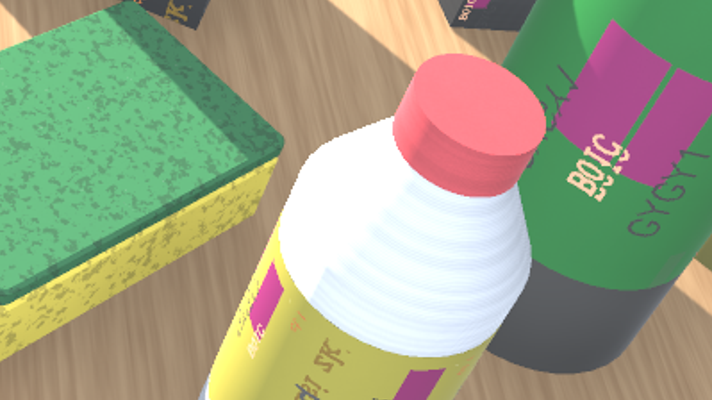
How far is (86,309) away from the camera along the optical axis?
16.10 inches

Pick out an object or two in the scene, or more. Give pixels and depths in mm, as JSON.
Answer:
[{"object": "bottle", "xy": [373, 300], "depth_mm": 327}, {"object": "sponge", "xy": [47, 177], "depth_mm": 395}]

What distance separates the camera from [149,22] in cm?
44.8

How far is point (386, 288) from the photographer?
32.6cm

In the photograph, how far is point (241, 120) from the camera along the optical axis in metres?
0.43

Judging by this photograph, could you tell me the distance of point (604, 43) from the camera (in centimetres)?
38.0

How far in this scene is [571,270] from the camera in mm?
421

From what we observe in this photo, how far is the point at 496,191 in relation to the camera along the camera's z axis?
0.32 metres

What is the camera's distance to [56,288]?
38.5 cm
